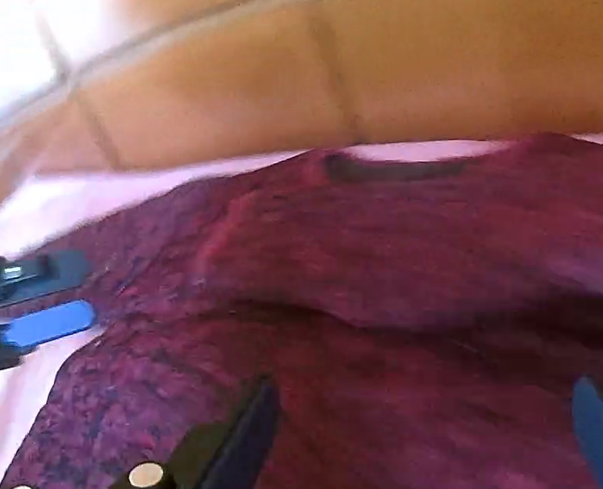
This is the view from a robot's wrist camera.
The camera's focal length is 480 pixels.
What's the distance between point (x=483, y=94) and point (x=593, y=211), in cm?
21.9 centimeters.

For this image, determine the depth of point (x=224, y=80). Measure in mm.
503 millimeters.

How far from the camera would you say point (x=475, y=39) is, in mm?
363 millimeters.

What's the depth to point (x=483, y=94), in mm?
393 millimeters.

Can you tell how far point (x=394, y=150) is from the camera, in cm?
41.6 centimeters.

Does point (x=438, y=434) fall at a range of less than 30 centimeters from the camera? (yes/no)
Yes.

